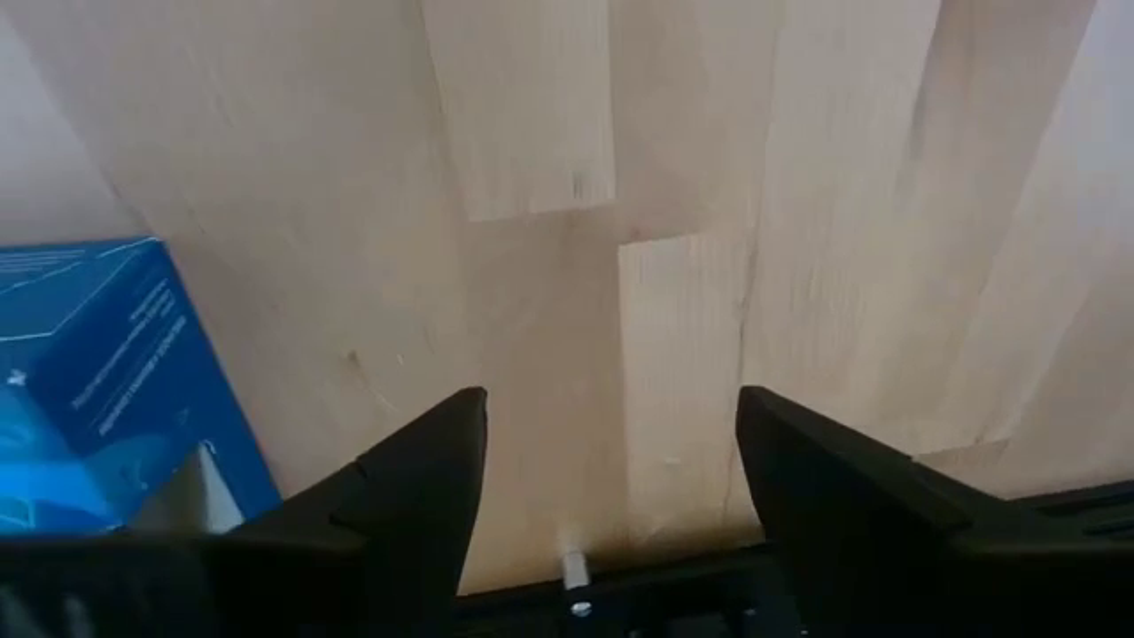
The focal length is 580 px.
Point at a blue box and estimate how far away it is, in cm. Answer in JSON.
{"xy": [107, 390], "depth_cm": 14.0}
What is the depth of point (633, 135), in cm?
16.8
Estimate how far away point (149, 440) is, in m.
0.154
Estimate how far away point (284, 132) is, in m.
0.155
